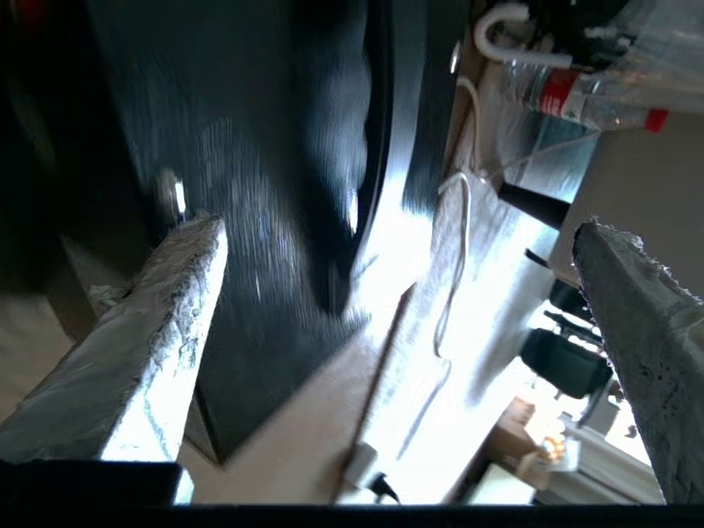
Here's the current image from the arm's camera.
Q: distance camera the black case at pixel (259, 182)
Measure in millimetres. A rough figure will do.
A: 157 mm
Q: Figure out whether point (125, 72) or point (299, 252) is nearer the camera.
A: point (125, 72)
Q: How far is point (254, 92) from me, looking through this camera? Measure in millimetres. A rough figure will do.
A: 142 mm
Q: Is point (158, 149) farther from the camera than point (308, 28)?
A: no
Q: which one closer to camera, point (375, 186) or point (92, 24)?
A: point (92, 24)
Q: Straight-line distance, the black case at pixel (259, 182) to point (158, 149)? Measure in millimetres. A rough figure will do.
A: 37 mm
